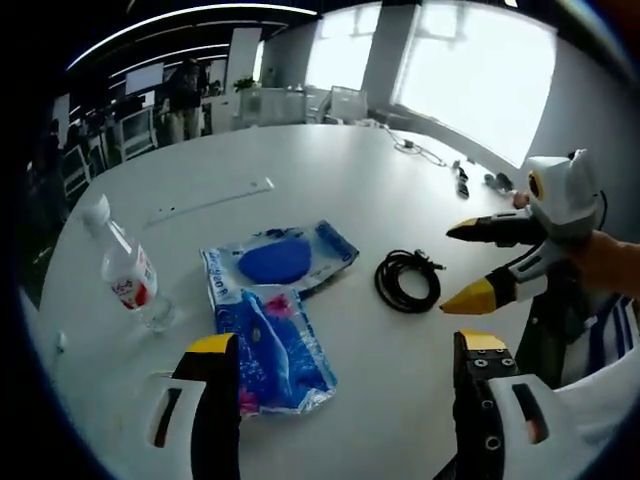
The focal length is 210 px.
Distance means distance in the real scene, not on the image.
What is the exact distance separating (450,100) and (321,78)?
2.57 metres

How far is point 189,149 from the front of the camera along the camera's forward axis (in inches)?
22.59

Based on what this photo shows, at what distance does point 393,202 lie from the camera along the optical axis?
0.49 meters

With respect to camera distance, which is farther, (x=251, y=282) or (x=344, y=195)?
(x=344, y=195)

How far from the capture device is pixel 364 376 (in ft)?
0.67

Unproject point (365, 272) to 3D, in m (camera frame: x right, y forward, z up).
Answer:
(0.037, 0.318, -0.039)

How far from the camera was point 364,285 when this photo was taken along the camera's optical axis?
0.30 metres

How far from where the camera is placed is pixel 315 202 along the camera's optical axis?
1.408 ft

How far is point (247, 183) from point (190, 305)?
318 millimetres

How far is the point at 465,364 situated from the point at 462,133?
235.6 centimetres

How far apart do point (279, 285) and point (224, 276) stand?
3.08 inches

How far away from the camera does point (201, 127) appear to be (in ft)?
6.27

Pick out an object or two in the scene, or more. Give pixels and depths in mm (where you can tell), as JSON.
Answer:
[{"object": "white table", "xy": [330, 180], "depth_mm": 515}, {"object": "blue packet", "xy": [276, 346], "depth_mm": 177}, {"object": "blue disc", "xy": [280, 261], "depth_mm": 287}, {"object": "small clear cup", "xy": [160, 315]}, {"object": "water bottle", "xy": [125, 270]}, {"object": "coiled black cable", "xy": [407, 280]}]

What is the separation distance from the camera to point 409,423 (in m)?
0.16

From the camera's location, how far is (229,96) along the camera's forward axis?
2.10 metres

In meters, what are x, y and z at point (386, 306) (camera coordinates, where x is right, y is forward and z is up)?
(0.063, 0.279, -0.082)

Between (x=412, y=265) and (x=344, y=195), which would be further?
(x=344, y=195)
